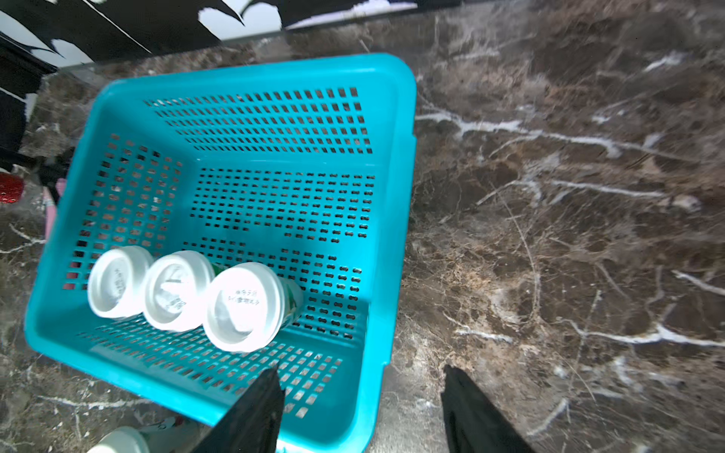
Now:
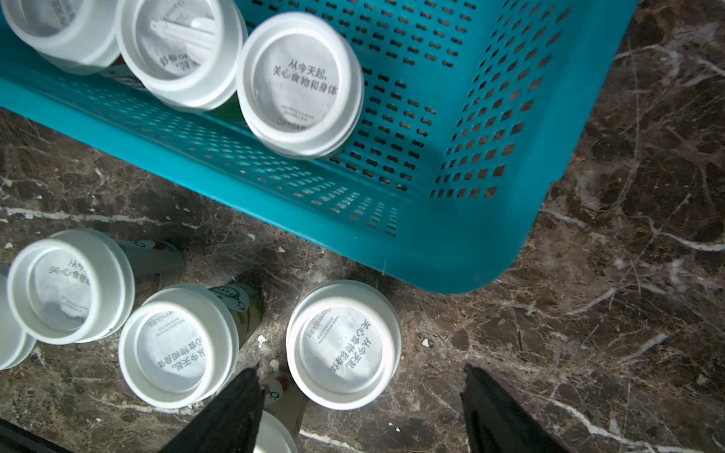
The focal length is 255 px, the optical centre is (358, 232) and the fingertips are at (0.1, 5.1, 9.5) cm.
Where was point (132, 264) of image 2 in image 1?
[152, 450]
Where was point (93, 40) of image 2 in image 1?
[132, 303]
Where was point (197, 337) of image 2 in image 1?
out of view
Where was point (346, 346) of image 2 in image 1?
out of view
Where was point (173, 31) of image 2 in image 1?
[172, 287]
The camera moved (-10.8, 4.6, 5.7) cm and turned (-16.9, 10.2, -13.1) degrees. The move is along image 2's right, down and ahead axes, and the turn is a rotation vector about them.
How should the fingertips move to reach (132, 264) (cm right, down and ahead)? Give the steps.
In image 1: (152, 450)
Lens distortion: small
Corrected for the turn = (152, 450) rotated by (16.9, -10.2, 13.1) degrees = (72, 316)
Shift in x = 72 - 132 = -60 px
Pixels from centre = 72 - 358 = -286 px
Depth = (focal length · move right - pixels from centre · move ahead) / shift = (255 · (-10.8) - (-286) · 5.7) / (-60) = (-2754 - (-1630.2)) / (-60) = -1123.8 / (-60) = 18.7 cm
Right of the camera ≈ -16.7 cm
Down from the camera ≈ 2.2 cm
From the fingertips = (right, down, depth) - fingertips = (-16.7, 2.2, 18.7) - (0.1, 5.1, 9.5) = (-16.8, -2.9, 9.2) cm
Between the fingers? no
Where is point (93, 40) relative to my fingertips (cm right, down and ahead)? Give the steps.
In image 1: (132, 303)
Lens distortion: small, but non-square pixels can throw off triangulation
Depth by eye ≈ 14.9 cm
Right of the camera ≈ -15.6 cm
Down from the camera ≈ -10.5 cm
From the fingertips = (right, down, depth) - fingertips = (-15.6, -10.5, 14.9) - (0.1, 5.1, 9.5) = (-15.7, -15.6, 5.4) cm
Between the fingers? no
